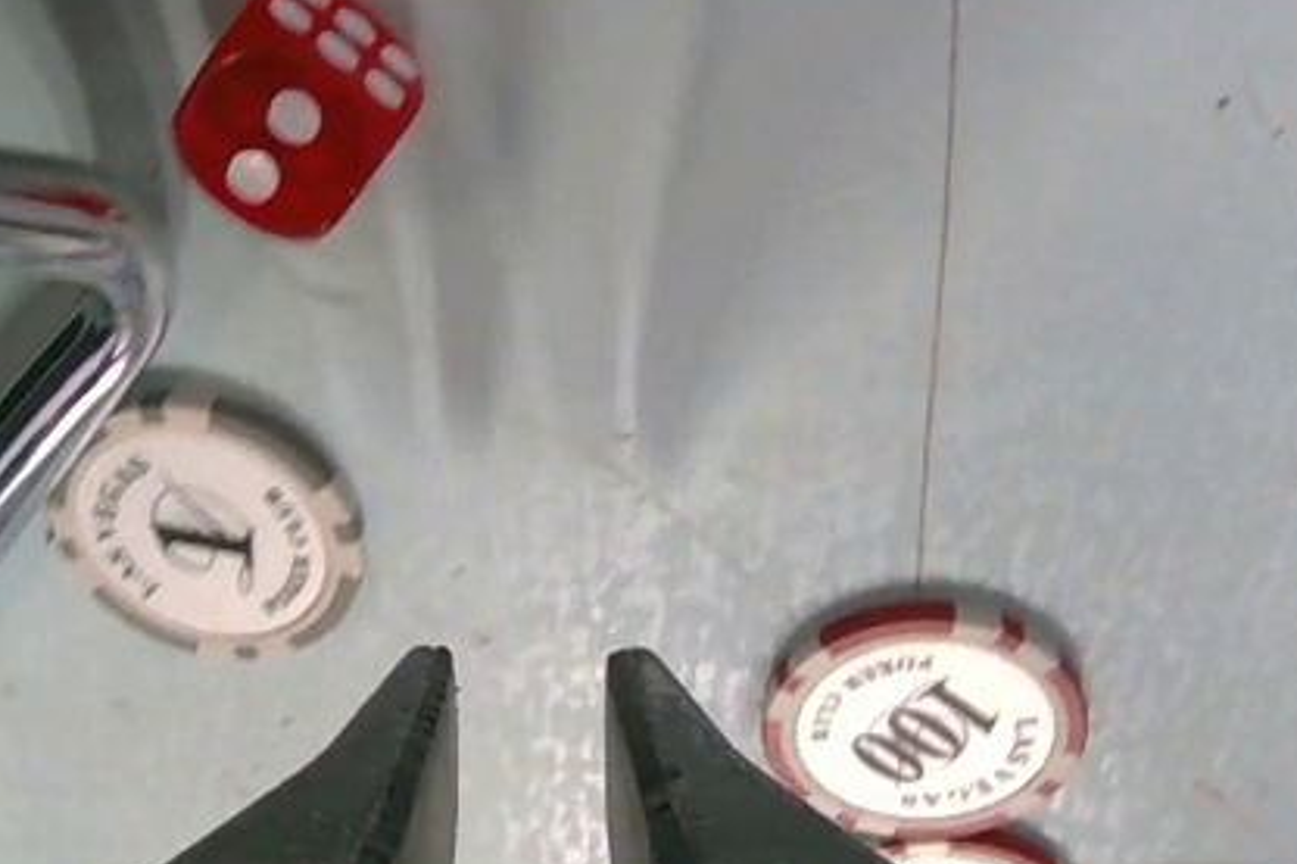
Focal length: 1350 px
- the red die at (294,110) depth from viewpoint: 11.5 centimetres
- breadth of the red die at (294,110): 1.7 centimetres
